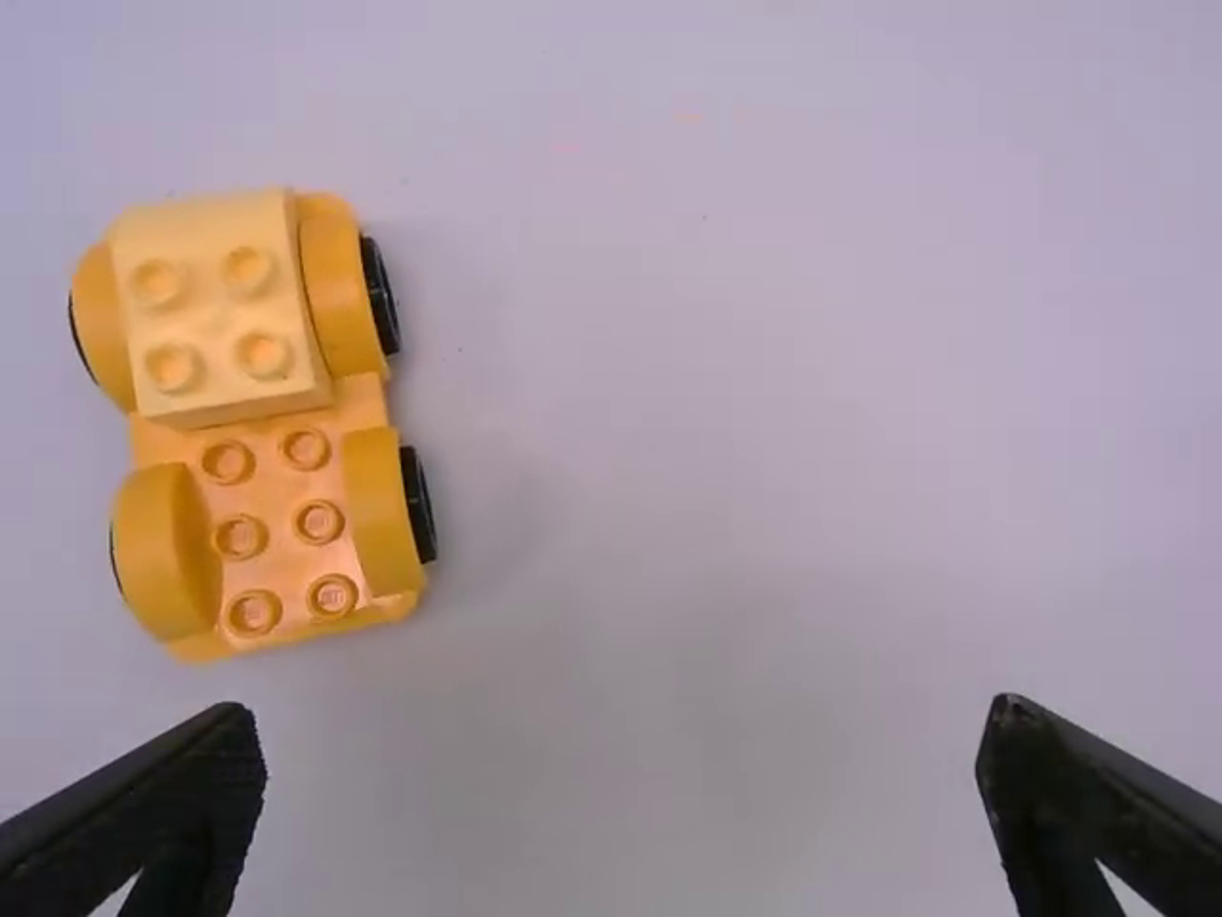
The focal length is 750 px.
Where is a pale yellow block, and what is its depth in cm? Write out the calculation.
Location: (222, 344)
Edges: (200, 200), (238, 420)
Size in the image = √((238 − 200)² + (420 − 200)²) = 223 px
Physical size ≈ 4.3 cm
Distance from the camera = focal length × physical size / size in the image = 750 × 4.3 / 223 = 14.5 cm
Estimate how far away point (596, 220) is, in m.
0.194
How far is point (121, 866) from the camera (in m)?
0.070
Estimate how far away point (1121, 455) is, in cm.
21.5
